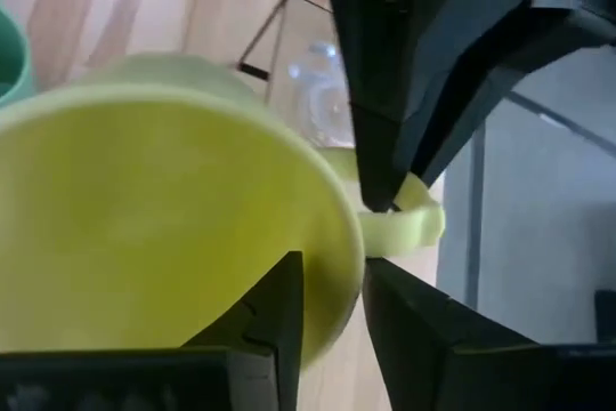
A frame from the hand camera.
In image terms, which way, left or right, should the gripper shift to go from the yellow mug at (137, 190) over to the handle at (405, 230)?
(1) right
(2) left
(1)
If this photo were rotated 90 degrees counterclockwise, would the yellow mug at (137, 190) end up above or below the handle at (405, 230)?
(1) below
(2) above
(1)
